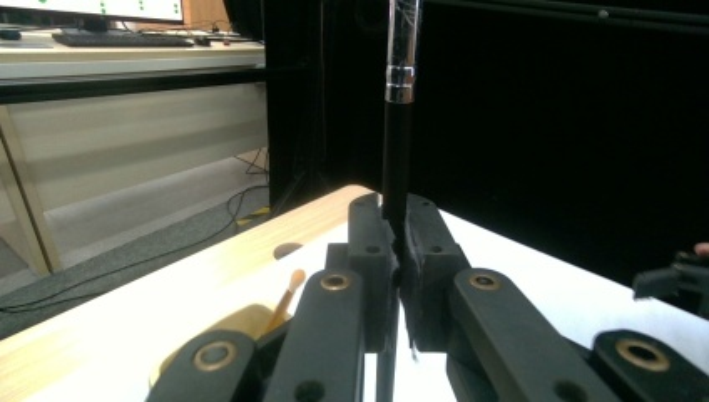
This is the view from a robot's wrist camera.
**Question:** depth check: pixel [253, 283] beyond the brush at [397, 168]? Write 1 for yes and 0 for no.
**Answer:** 1

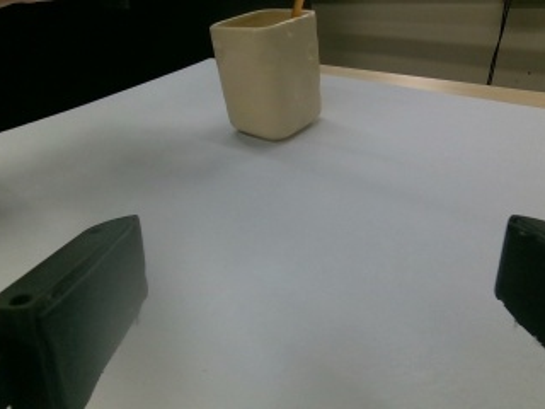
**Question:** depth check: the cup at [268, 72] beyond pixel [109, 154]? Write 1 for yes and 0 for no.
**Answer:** 0

